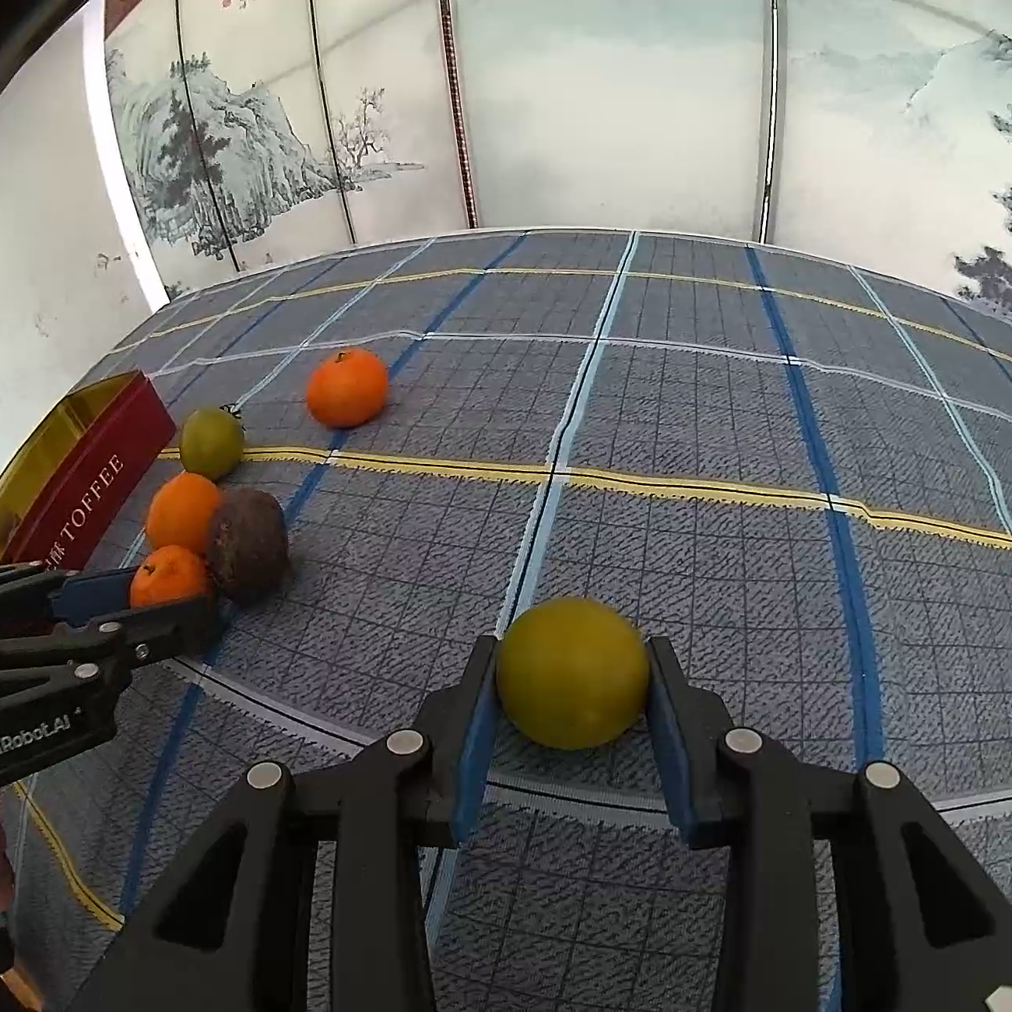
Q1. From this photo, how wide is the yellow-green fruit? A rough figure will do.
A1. A grasp on the yellow-green fruit requires a jaw opening of about 34 millimetres.

